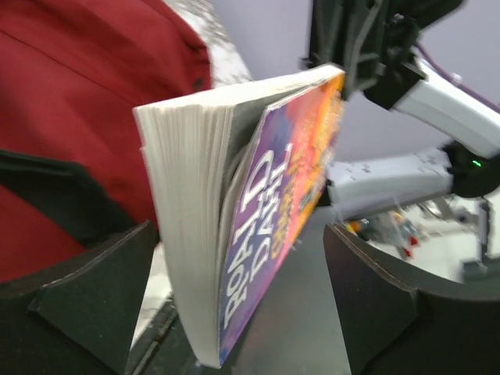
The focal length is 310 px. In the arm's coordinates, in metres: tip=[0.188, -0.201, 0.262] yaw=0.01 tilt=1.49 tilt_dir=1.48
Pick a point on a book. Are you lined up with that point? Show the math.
Book: at (230, 128)
Spot straight below the gripper: (39, 303)
Error right in the image ≈ -0.052 m (measured in the arm's xy plane; from this camera angle, the point appears right of the landing spot)
Error up in the image ≈ 0.003 m
Image right, in the arm's axes = (cos(yaw), sin(yaw)) = (cos(0.01), sin(0.01)) = (1.000, 0.010)
Image up, in the arm's axes = (-sin(yaw), cos(yaw)) = (-0.010, 1.000)
Move = error right · image right + error up · image up = -0.052 · (1.000, 0.010) + 0.003 · (-0.010, 1.000) = (-0.052, 0.002) m
Goal = tip + move = (0.188, -0.201) + (-0.052, 0.002) = (0.136, -0.199) m
Distance to move = √((-0.052)² + 0.002²) = 0.052 m
Lined up (within 0.02 m)? 0.052 ≥ 0.02, so no
